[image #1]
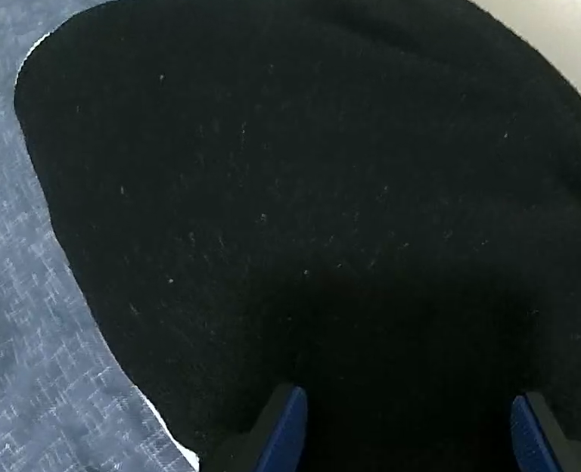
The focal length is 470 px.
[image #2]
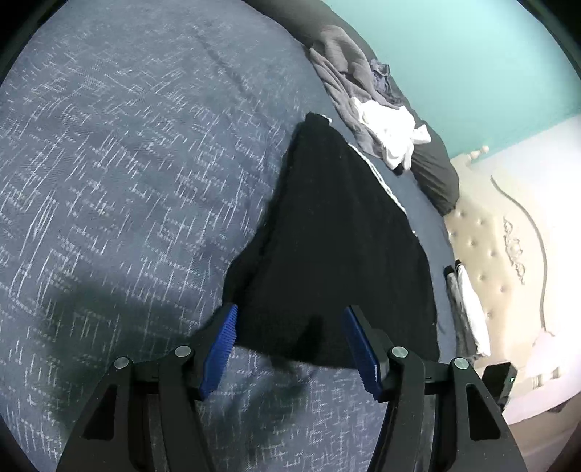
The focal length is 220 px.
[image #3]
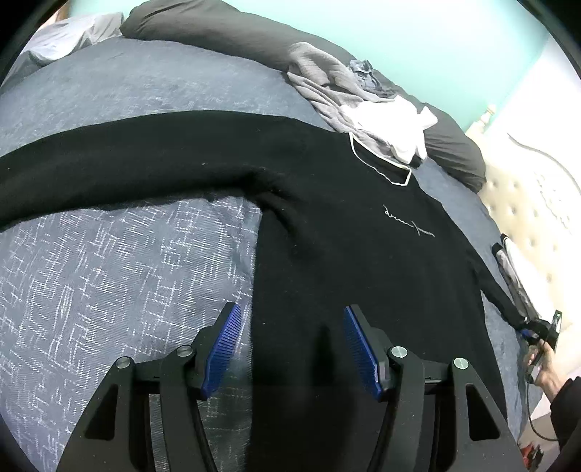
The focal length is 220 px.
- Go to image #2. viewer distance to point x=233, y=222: 0.14 m.
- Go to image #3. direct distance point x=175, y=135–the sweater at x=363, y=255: 0.22 m.
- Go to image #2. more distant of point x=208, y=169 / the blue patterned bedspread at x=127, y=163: Point x=208, y=169.
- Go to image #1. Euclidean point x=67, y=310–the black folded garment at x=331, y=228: 0.18 m.
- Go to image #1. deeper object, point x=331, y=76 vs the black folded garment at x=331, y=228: Point x=331, y=76.
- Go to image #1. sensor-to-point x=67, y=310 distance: 0.24 m.
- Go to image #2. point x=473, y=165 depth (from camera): 1.05 m.
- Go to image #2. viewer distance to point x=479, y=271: 0.84 m.
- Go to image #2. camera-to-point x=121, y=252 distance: 0.08 m.
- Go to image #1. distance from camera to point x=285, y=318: 0.13 m.
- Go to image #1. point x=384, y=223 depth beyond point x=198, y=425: 0.02 m.
